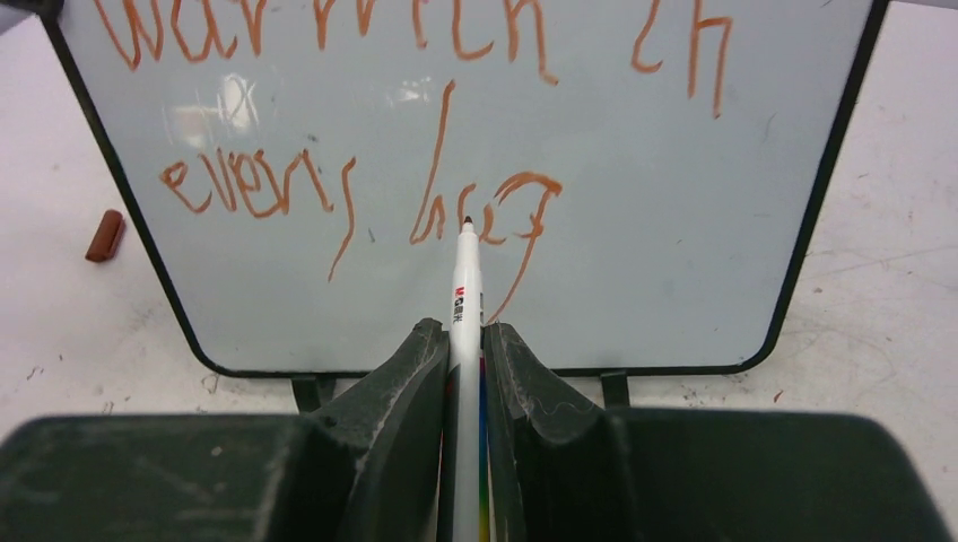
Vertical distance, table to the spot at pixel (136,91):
15.3 centimeters
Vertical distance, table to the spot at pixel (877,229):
0.0 centimeters
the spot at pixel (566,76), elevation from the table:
15.1 centimeters
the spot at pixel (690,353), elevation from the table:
2.6 centimeters
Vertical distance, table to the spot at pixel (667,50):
15.8 centimeters
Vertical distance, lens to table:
26.4 centimeters
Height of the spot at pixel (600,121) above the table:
13.6 centimeters
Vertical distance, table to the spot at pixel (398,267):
7.7 centimeters
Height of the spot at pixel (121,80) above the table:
15.7 centimeters
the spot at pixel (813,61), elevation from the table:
15.2 centimeters
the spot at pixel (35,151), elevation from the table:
0.0 centimeters
